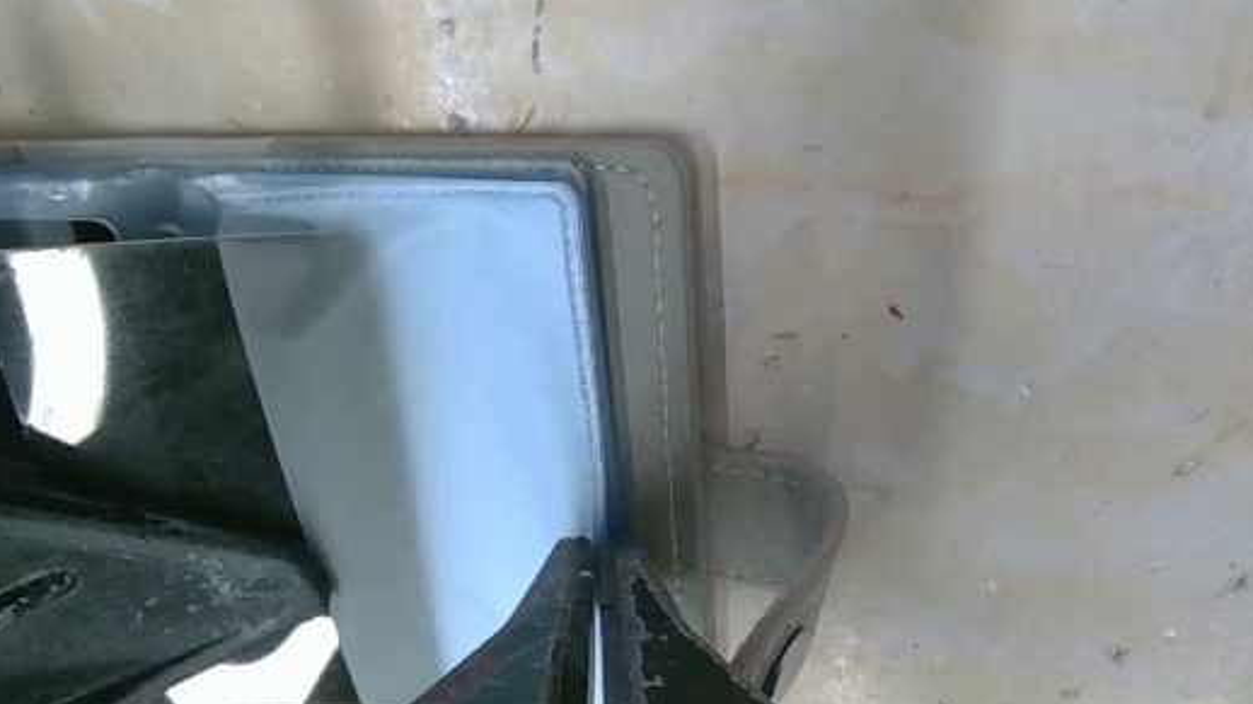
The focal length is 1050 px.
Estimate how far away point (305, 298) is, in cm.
14.1
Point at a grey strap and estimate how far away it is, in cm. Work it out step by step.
Pixel: (775, 494)
Endpoints: (712, 572), (830, 572)
Span in pixels = 830 - 712 = 118 px
Actual span ≈ 1.6 cm
Distance = focal length · actual span / span in pixels = 1050 · 1.6 / 118 = 14.2 cm
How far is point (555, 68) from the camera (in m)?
0.125
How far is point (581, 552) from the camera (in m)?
0.135
